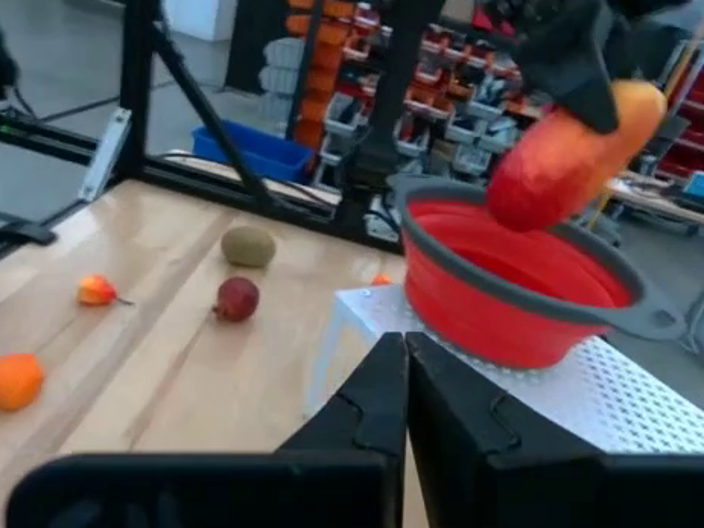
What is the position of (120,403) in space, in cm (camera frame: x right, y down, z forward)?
(-19.3, 11.7, 40.8)

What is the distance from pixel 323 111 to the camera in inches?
104.26

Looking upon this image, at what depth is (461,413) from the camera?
2.68 inches

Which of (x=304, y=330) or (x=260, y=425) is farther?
(x=304, y=330)

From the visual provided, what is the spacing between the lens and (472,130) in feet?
7.422

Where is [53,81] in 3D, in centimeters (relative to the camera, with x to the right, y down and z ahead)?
(-206.3, -126.3, 337.9)

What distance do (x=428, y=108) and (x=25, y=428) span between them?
2157mm

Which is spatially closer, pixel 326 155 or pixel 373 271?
pixel 373 271

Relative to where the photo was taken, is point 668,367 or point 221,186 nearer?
point 221,186

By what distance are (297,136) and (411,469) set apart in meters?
2.550

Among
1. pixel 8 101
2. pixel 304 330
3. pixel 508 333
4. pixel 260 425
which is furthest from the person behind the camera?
pixel 8 101

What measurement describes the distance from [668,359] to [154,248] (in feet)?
9.296

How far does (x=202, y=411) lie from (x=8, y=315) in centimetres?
21.1

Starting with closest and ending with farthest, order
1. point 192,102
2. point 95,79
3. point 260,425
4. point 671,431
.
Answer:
point 671,431
point 260,425
point 192,102
point 95,79

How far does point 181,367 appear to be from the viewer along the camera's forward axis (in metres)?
0.462

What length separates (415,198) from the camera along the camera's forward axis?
16.24 inches

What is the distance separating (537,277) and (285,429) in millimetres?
264

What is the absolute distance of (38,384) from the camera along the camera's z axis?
0.388 metres

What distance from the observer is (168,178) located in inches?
30.62

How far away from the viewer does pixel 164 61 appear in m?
0.690

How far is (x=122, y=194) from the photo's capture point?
726 millimetres

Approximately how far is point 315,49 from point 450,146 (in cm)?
88.1

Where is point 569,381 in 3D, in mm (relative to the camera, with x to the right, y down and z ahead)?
(164, 89, 369)
